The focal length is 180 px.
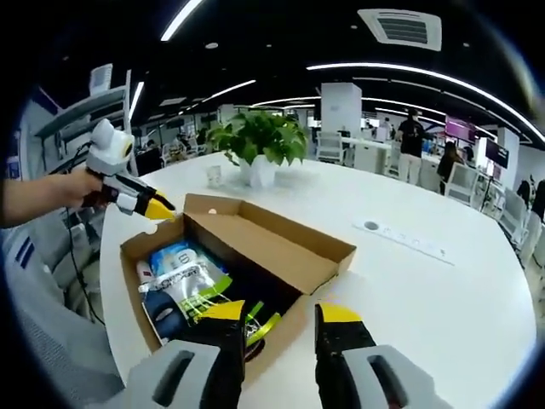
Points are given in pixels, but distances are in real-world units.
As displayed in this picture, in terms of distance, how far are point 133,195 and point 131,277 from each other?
12.8 cm

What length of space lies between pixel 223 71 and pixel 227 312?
5.08 meters

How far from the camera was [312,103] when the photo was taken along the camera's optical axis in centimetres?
508.8

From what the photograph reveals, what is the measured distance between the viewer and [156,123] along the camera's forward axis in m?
4.44

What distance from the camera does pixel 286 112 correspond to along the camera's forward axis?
5.42m

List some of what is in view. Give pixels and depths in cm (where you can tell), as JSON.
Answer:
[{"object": "socket panel", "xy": [409, 240], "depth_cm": 36.1}, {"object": "small glass", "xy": [213, 175]}, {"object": "box", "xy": [138, 289]}, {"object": "potted plant", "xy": [260, 140], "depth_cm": 55.9}]

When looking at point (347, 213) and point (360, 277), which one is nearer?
point (360, 277)

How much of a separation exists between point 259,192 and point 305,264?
1.410 feet

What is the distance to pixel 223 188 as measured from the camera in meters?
0.69

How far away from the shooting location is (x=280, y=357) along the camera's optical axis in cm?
17.4

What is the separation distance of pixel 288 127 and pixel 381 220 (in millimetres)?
438

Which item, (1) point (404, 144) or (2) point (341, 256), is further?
(1) point (404, 144)

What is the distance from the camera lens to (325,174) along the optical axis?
84.2 cm

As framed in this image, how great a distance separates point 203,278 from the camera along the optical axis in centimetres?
21.3

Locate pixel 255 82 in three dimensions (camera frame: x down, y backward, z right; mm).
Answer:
(-4106, -4204, -755)

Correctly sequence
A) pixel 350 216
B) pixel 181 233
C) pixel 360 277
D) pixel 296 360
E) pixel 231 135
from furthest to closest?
pixel 231 135 → pixel 350 216 → pixel 181 233 → pixel 360 277 → pixel 296 360

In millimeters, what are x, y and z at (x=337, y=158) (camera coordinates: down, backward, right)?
(-1082, -2982, 1025)

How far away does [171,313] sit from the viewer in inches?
6.07
